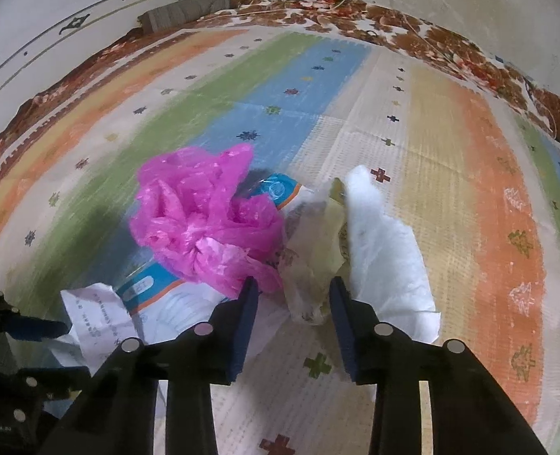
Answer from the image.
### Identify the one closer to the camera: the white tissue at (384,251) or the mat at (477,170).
the white tissue

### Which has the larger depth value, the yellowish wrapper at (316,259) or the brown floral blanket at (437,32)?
The brown floral blanket is further away.

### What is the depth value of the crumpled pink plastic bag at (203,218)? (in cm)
About 12.1 cm.

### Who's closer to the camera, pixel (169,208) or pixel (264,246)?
Should be pixel (169,208).

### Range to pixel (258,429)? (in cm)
Somewhere near 10.9 cm.

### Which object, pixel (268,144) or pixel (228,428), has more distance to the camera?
It would be pixel (268,144).

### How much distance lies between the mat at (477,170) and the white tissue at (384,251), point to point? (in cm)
Somewhere around 22.7 cm.

